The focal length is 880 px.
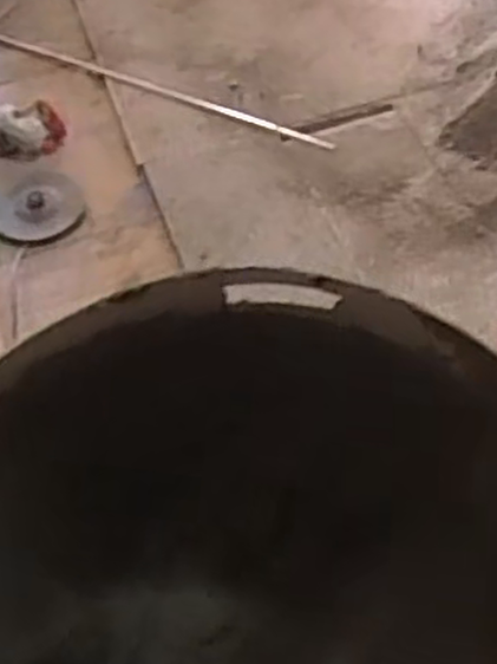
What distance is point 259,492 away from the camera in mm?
1023

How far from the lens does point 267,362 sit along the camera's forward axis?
1.01 m

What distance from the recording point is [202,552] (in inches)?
39.69

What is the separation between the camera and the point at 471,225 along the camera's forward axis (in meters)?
1.34

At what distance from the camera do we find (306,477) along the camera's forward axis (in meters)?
1.03

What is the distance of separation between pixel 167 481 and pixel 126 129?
69.0cm

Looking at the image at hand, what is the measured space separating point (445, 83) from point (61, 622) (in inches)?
42.10

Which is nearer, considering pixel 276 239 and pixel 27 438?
pixel 27 438

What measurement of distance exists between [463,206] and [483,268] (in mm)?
124

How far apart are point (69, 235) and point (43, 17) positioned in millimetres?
500

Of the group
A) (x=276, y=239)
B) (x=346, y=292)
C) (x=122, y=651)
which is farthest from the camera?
(x=276, y=239)

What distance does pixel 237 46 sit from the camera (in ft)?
5.15

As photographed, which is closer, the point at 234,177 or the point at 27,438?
the point at 27,438

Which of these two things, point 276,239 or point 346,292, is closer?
point 346,292

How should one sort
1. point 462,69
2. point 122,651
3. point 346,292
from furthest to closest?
point 462,69, point 122,651, point 346,292

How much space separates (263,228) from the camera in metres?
1.35

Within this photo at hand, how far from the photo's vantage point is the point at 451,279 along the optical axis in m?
1.28

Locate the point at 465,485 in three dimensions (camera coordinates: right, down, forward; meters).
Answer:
(0.252, 0.177, 1.016)

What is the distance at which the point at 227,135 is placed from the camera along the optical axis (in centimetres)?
145.1

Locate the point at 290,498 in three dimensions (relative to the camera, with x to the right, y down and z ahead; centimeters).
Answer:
(5.0, 19.1, 102.8)

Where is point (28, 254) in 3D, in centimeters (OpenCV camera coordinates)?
(-32.1, -11.5, 132.9)

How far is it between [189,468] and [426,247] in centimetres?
54.6

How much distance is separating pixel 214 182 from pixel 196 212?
68 millimetres
